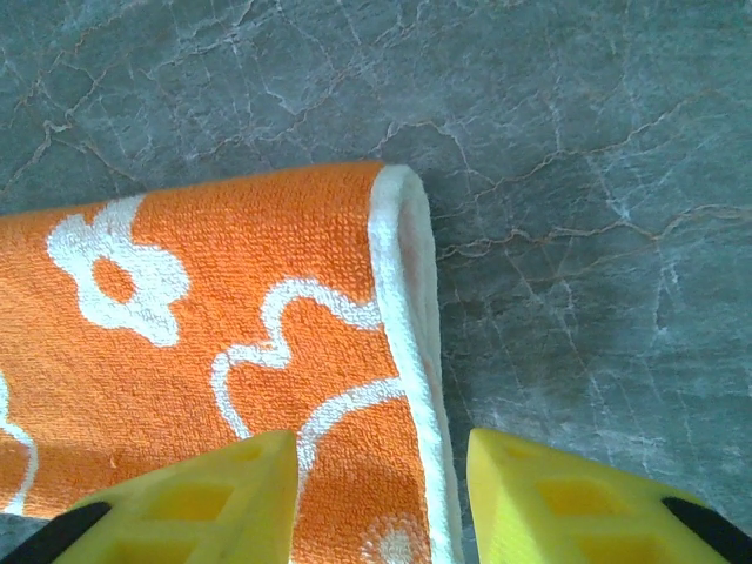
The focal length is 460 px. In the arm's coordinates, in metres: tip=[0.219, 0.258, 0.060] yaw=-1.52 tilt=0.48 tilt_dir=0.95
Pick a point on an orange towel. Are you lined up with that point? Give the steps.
Orange towel: pixel (183, 322)
Spot straight below the gripper: (413, 410)
Offset right in the picture ≈ -0.070 m
Offset up in the picture ≈ 0.015 m
Picture right, in the arm's axes = (cos(yaw), sin(yaw)) = (cos(-1.52), sin(-1.52)) = (0.051, -0.999)
Picture up, in the arm's axes = (-sin(yaw), cos(yaw)) = (0.999, 0.051)
Move = offset right × picture right + offset up × picture up = -0.070 × (0.051, -0.999) + 0.015 × (0.999, 0.051) = (0.011, 0.071) m
New position = tip + move = (0.219, 0.258) + (0.011, 0.071) = (0.230, 0.329) m
Length of the move = √(0.011² + 0.071²) = 0.072 m
Lined up (within 0.02 m)? 0.072 ≥ 0.02, so no
